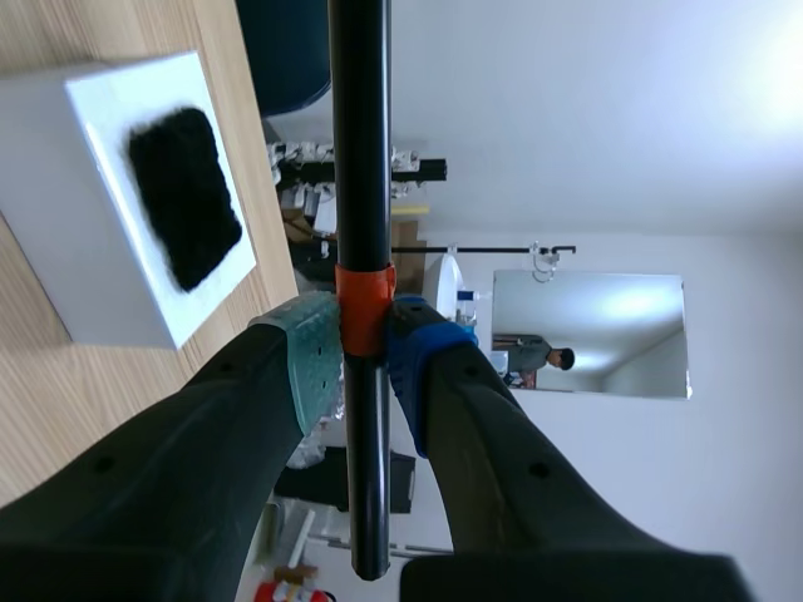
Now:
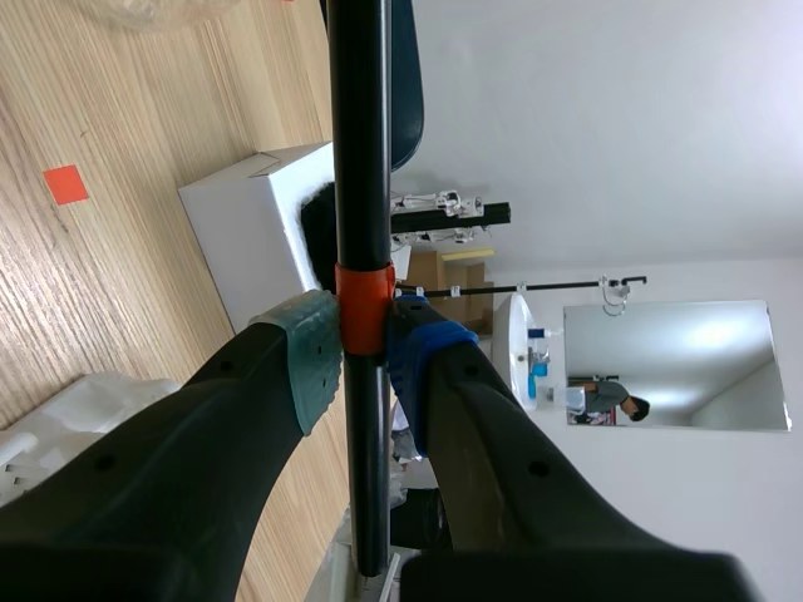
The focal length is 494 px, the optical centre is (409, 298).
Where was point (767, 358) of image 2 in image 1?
[677, 328]
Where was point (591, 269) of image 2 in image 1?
[521, 233]
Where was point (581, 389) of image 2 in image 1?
[505, 353]
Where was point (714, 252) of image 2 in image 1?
[640, 225]
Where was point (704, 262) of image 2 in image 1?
[630, 234]
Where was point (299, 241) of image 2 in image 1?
[127, 184]
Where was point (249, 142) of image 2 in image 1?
[79, 41]
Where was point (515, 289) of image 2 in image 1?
[446, 250]
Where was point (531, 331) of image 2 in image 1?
[460, 293]
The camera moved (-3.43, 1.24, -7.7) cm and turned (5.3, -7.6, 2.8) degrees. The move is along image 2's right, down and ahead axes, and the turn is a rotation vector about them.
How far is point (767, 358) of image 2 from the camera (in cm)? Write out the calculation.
In image 1: (677, 328)
Lens distortion: small
Without the rotation = (677, 328) rotated by (-5.3, 7.6, -2.8) degrees = (775, 363)
Parallax in x = 775 - 767 = 8 px, too small to triangulate
Estimated depth ≈ 223.3 cm
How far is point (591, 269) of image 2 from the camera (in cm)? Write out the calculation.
In image 1: (521, 233)
Lens distortion: small
Without the rotation = (521, 233) rotated by (-5.3, 7.6, -2.8) degrees = (589, 270)
Parallax in x = 589 - 591 = -2 px, too small to triangulate
Estimated depth ≈ 252.5 cm
